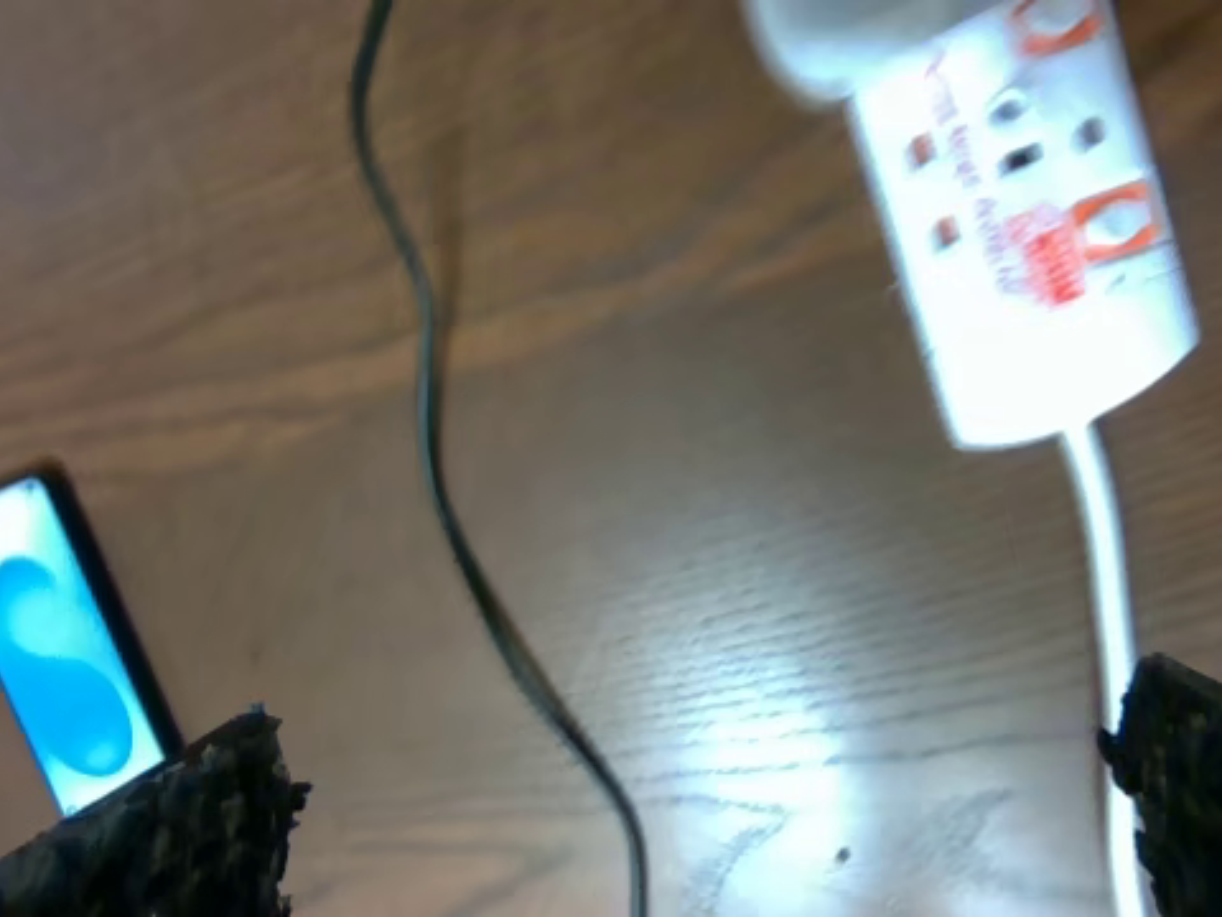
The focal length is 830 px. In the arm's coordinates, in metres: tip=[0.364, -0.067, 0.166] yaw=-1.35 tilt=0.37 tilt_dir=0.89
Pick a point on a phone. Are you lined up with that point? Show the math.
Phone: at (11, 543)
Spot straight below the gripper: (799, 489)
Error right in the picture ≈ -0.323 m
Error up in the picture ≈ -0.039 m
Picture right, in the arm's axes = (cos(yaw), sin(yaw)) = (cos(-1.35), sin(-1.35)) = (0.219, -0.976)
Picture up, in the arm's axes = (-sin(yaw), cos(yaw)) = (0.976, 0.219)
Move = error right × picture right + error up × picture up = -0.323 × (0.219, -0.976) + (-0.039) × (0.976, 0.219) = (-0.109, 0.307) m
New position = tip + move = (0.364, -0.067) + (-0.109, 0.307) = (0.255, 0.240) m
Length of the move = √((-0.109)² + 0.307²) = 0.326 m
Lined up (within 0.02 m)? 0.326 ≥ 0.02, so no
